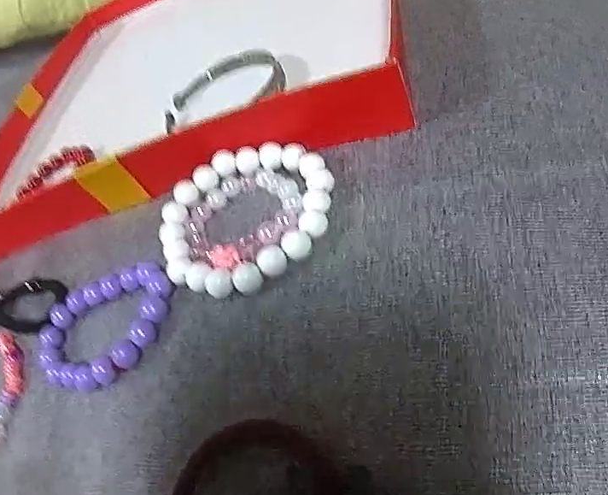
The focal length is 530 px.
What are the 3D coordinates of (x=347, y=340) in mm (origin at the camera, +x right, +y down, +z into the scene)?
(12, 26, 145)

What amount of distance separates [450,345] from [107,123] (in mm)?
243

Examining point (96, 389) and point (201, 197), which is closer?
point (96, 389)

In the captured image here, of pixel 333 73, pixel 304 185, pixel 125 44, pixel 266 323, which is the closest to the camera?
pixel 266 323

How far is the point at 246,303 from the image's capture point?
0.549ft

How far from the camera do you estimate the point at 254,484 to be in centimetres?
12.9

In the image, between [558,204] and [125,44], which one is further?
[125,44]

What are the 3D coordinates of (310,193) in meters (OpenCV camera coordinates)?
(0.002, -0.018, 0.177)

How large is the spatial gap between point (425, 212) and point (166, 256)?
0.296ft

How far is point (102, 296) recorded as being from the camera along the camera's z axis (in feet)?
0.626

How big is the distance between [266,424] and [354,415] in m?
0.024

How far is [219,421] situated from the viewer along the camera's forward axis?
0.144 m

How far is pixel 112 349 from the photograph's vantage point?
0.549 ft

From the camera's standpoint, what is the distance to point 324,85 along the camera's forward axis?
17.9 cm

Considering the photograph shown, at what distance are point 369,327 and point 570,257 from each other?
0.062 meters

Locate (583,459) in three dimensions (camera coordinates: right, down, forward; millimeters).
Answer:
(66, 47, 103)

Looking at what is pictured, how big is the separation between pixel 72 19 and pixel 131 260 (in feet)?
1.188

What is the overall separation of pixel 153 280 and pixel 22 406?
0.251 feet

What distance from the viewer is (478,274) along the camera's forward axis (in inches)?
5.64

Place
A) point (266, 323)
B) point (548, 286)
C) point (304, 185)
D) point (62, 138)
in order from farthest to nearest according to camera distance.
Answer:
point (62, 138), point (304, 185), point (266, 323), point (548, 286)

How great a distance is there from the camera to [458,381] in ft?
0.414

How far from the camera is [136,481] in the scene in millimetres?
142

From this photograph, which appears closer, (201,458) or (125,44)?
(201,458)
